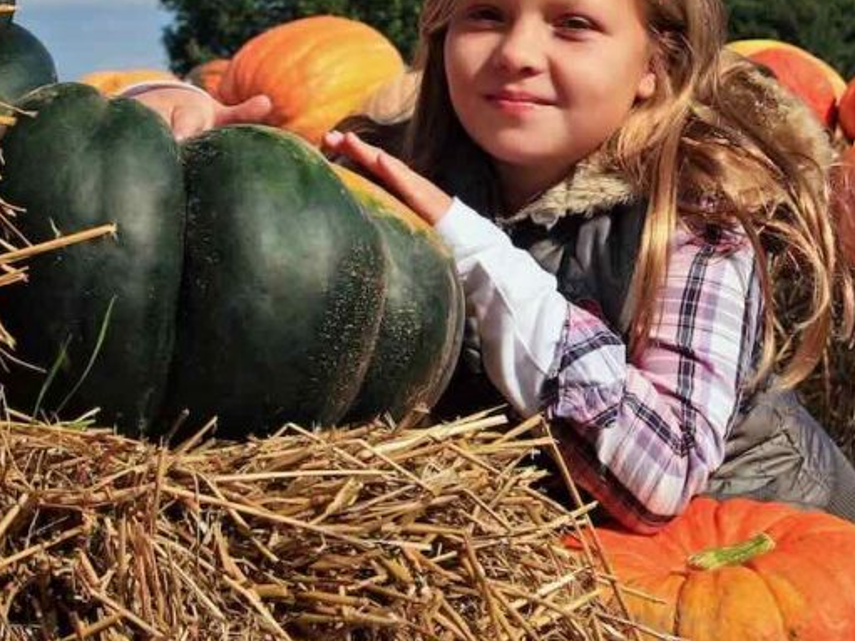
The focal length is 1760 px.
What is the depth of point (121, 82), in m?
6.06
